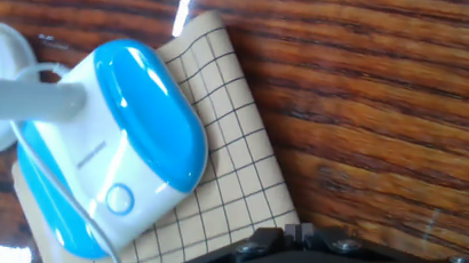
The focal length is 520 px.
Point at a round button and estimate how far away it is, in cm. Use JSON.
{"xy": [119, 198], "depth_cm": 43.2}
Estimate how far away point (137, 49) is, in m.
0.45
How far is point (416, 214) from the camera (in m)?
0.39
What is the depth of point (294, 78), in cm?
43.2
